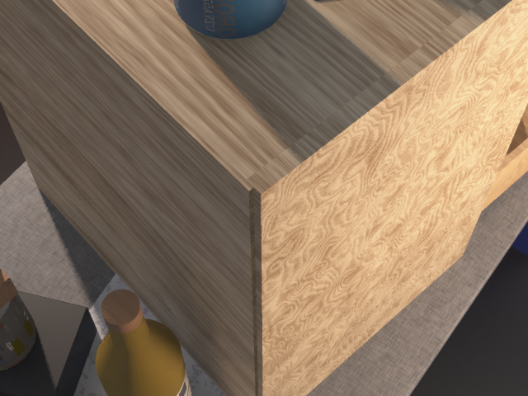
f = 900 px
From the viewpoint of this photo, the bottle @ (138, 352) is 73cm away.
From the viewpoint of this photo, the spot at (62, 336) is 92cm away.
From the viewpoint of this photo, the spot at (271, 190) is 52cm away.
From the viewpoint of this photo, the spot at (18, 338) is 87cm away.
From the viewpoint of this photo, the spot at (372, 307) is 90cm away.
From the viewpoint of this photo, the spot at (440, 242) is 92cm away.
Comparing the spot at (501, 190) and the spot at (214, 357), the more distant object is the spot at (501, 190).
